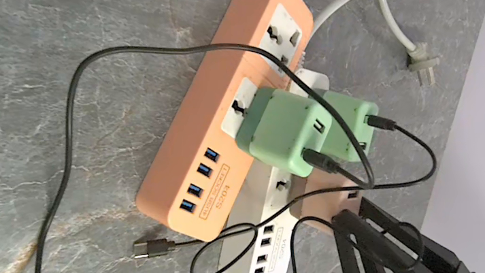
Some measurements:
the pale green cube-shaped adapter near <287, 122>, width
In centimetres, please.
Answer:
5.1 centimeters
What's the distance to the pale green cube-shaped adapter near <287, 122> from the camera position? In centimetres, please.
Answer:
26.7 centimeters
